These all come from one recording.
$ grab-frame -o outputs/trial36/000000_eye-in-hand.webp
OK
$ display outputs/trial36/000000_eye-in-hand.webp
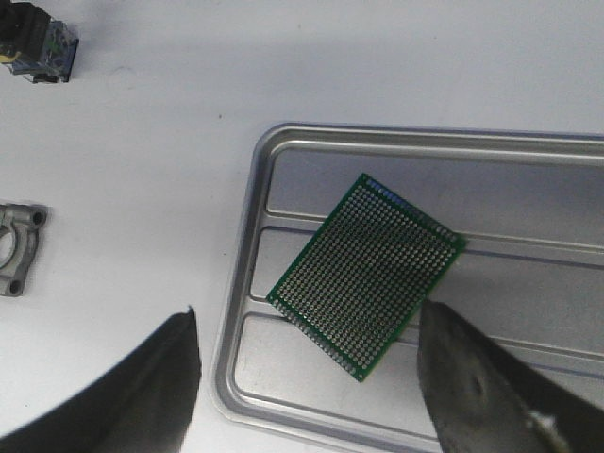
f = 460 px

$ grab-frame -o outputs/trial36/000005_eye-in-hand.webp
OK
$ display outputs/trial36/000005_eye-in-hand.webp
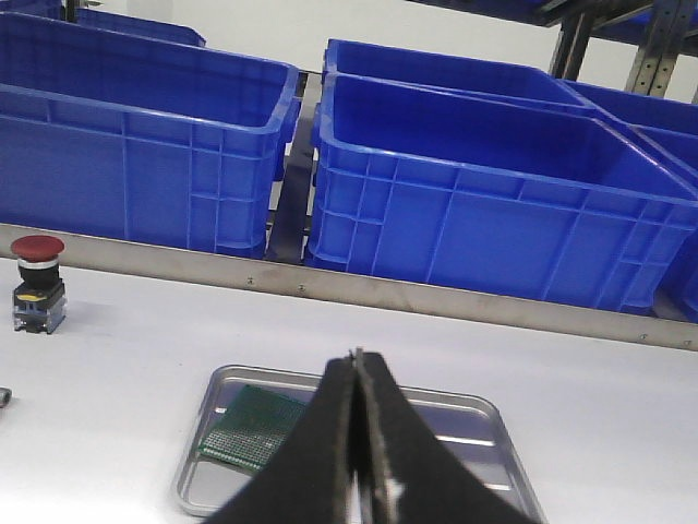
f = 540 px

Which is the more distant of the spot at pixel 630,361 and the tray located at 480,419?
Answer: spot at pixel 630,361
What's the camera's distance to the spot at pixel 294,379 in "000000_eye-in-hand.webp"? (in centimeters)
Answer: 22
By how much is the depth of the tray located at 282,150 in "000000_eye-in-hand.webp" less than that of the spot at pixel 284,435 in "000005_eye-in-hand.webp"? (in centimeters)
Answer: 14
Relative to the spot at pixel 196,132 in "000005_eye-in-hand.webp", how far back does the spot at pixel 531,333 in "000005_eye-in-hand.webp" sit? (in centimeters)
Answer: 9
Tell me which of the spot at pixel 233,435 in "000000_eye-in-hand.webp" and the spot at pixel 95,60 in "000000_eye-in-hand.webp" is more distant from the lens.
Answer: spot at pixel 95,60 in "000000_eye-in-hand.webp"
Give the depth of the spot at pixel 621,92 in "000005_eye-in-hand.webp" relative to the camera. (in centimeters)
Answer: 108
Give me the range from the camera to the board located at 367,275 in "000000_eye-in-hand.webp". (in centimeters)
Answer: 22
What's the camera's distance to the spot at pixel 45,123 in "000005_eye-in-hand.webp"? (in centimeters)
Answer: 51
